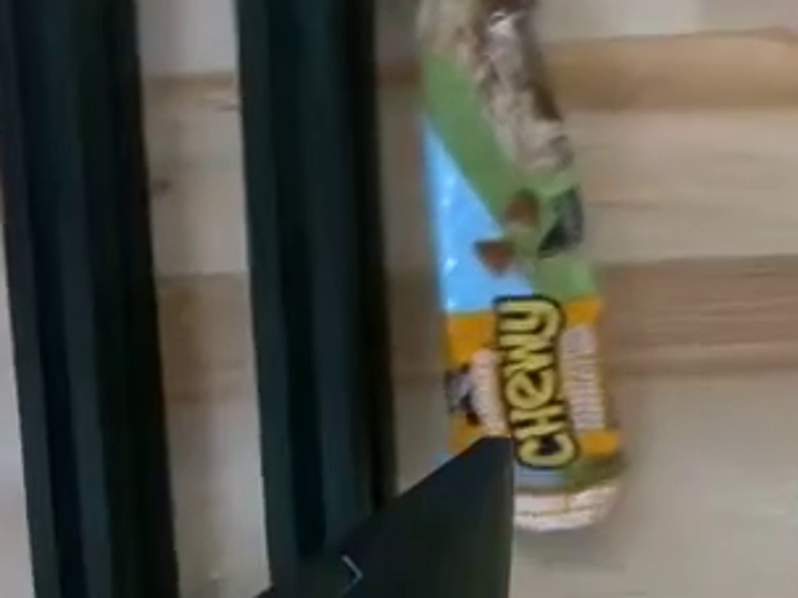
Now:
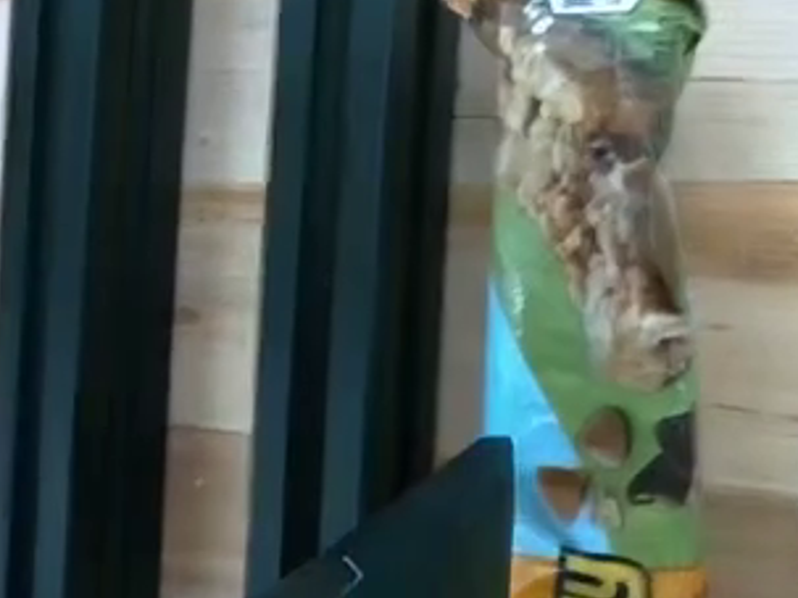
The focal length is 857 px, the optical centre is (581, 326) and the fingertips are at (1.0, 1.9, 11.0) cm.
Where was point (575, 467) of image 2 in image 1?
[500, 238]
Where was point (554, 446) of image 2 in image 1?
[483, 226]
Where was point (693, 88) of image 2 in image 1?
out of view
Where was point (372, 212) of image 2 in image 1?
[324, 76]
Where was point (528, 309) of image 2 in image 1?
[453, 128]
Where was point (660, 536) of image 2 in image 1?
[565, 276]
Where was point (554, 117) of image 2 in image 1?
out of view
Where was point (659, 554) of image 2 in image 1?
[566, 289]
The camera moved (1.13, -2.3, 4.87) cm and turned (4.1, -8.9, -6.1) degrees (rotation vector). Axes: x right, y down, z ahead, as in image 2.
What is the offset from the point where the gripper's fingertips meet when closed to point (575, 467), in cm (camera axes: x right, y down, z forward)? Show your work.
In image 1: (500, 238)
Lens distortion: small
With the camera's turn undone = (500, 238) rotated by (-4.1, 8.9, 6.1) degrees = (640, 299)
Parallax in y = 299 - 467 = -168 px
Pixels from centre = 299 - 326 = -27 px
Depth = (focal length · move down - pixels from centre · move ahead) / parallax = (857 · (-2.3) - (-27) · 4.87) / (-168) = (-1971.1 - (-131.49)) / (-168) = -1839.61 / (-168) = 11.0 cm
Right of the camera = (x - centre x) · depth / focal length = (575 - 581) · 11.0 / 857 = -0.1 cm
Down from the camera = (y - centre y) · depth / focal length = (467 - 326) · 11.0 / 857 = 1.8 cm
Offset = (right, down, depth) - fingertips = (-0.1, 1.8, 11.0) - (1.0, 1.9, 11.0) = (-1.1, -0.1, 0.0) cm
Between the fingers? yes
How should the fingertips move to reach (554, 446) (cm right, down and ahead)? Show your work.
In image 1: (483, 226)
Lens distortion: small
With the camera's turn undone = (483, 226) rotated by (-4.1, 8.9, 6.1) degrees = (624, 285)
Parallax in y = 285 - 446 = -161 px
Pixels from centre = 285 - 326 = -41 px
Depth = (focal length · move down - pixels from centre · move ahead) / parallax = (857 · (-2.3) - (-41) · 4.87) / (-161) = (-1971.1 - (-199.67)) / (-161) = -1771.43 / (-161) = 11.0 cm
Right of the camera = (x - centre x) · depth / focal length = (554 - 581) · 11.0 / 857 = -0.3 cm
Down from the camera = (y - centre y) · depth / focal length = (446 - 326) · 11.0 / 857 = 1.5 cm
Offset = (right, down, depth) - fingertips = (-0.3, 1.5, 11.0) - (1.0, 1.9, 11.0) = (-1.3, -0.4, 0.0) cm
Between the fingers? yes
